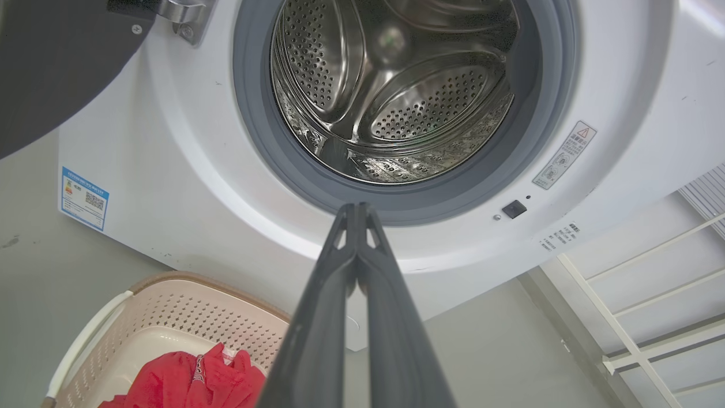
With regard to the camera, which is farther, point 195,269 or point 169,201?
point 195,269

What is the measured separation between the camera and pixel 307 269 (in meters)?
0.441

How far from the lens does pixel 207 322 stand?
0.446m

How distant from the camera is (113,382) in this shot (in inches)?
14.75

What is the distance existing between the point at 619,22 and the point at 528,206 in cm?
20.6

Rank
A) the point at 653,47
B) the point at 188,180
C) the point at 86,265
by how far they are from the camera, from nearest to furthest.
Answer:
the point at 653,47 < the point at 188,180 < the point at 86,265

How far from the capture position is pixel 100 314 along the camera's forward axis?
28.3 cm

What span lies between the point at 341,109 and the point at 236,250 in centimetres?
43.5

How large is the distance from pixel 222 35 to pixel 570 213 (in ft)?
1.406

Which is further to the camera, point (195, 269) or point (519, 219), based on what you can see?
point (195, 269)

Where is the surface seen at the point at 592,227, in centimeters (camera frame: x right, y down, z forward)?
(28.3, 2.9, 34.2)

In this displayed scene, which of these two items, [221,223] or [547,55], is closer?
[547,55]

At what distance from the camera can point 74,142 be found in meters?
0.337

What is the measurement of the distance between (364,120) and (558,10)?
52.5 centimetres

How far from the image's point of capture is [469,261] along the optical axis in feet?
1.314

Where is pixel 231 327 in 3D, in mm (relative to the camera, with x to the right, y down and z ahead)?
(-211, 199, 455)

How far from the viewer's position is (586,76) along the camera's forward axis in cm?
25.6

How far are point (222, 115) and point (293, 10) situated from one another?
39.5 cm

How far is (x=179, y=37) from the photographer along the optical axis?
10.50 inches

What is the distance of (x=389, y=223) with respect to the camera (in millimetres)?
393

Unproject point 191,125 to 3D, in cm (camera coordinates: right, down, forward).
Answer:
(-20.3, -9.3, 32.7)

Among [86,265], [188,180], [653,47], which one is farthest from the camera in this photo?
[86,265]

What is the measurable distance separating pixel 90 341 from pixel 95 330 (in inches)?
0.66
